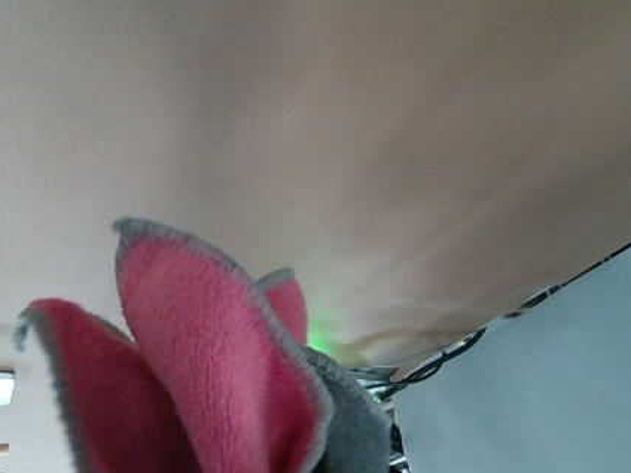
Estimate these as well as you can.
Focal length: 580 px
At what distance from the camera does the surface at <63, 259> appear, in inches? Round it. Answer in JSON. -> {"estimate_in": 22}
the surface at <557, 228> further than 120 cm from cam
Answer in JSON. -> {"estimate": false}
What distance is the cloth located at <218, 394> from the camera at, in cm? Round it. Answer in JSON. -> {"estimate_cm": 12}
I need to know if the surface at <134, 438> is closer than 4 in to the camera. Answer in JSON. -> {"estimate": false}
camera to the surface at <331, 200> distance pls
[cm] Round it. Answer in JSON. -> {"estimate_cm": 55}
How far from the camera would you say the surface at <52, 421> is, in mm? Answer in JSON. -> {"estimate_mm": 986}
